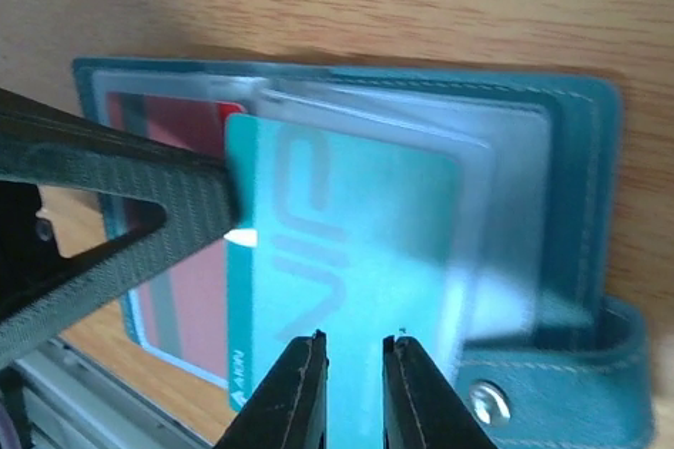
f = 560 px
from the fingertips, is the teal card at (x=348, y=243) under 49 mm away
[A] No
[B] Yes
Answer:
[B] Yes
